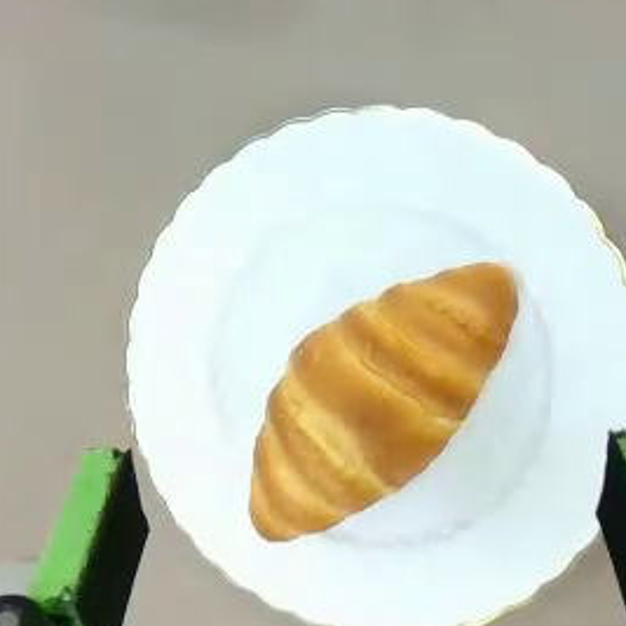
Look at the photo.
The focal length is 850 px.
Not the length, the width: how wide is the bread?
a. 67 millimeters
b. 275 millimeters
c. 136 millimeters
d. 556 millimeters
a. 67 millimeters

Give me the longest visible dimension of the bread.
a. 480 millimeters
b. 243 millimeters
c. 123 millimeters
c. 123 millimeters

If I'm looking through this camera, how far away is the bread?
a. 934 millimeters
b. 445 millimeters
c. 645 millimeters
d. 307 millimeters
d. 307 millimeters

